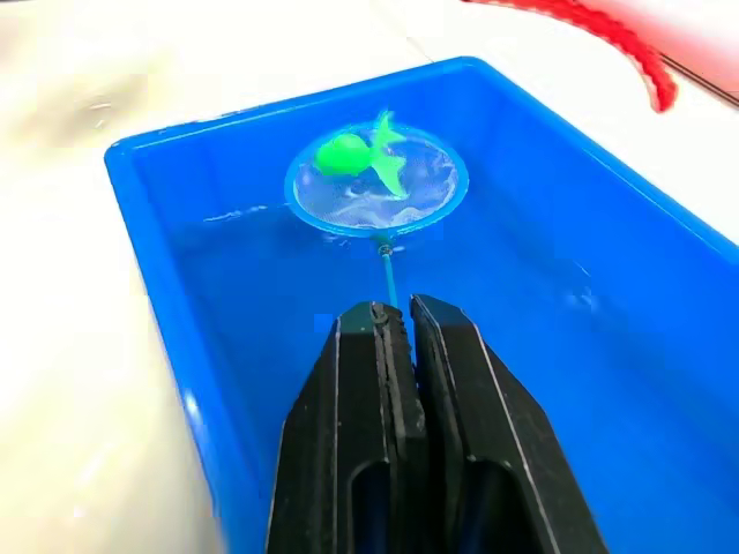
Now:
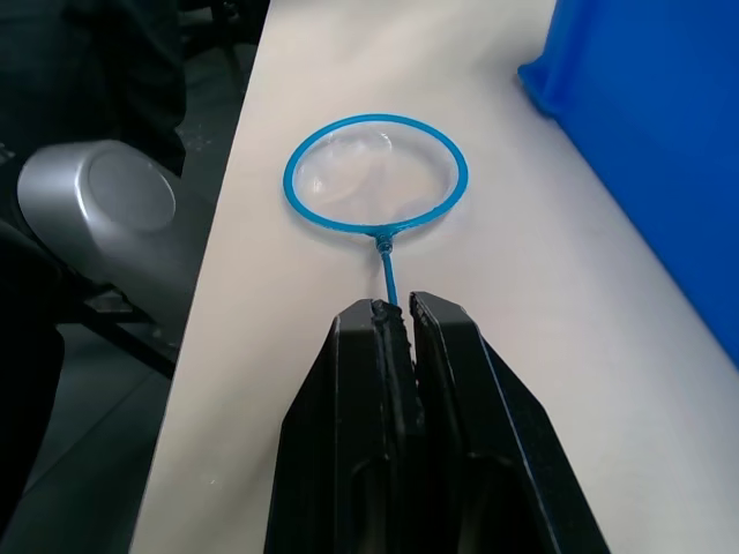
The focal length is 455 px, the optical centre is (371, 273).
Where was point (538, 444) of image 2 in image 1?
on the gripper
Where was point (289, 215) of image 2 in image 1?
moved
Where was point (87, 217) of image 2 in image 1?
out of view
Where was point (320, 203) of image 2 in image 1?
moved
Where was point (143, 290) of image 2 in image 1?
out of view
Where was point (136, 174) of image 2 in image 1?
out of view
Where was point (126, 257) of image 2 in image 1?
out of view
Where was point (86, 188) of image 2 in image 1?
out of view
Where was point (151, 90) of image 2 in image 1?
out of view
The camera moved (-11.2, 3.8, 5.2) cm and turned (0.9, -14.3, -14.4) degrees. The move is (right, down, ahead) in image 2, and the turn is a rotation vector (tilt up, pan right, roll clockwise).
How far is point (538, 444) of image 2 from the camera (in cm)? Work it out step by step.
Same point in image 1: it moves with the camera, so can't triangulate
Depth by eye ≈ 6.0 cm
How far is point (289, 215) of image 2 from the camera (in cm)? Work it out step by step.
Same point in image 1: it moved, so can't triangulate
Depth by eye ≈ 17.9 cm
